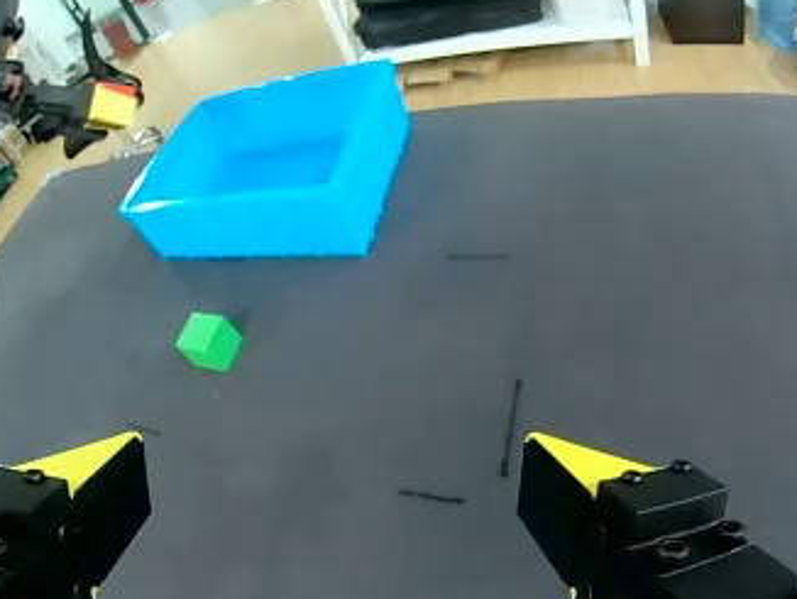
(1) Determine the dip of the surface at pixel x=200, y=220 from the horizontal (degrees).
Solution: 87
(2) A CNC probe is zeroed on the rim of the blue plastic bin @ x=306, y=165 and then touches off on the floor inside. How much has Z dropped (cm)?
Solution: 7.0
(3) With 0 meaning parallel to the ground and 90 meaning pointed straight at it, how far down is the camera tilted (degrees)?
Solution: 50
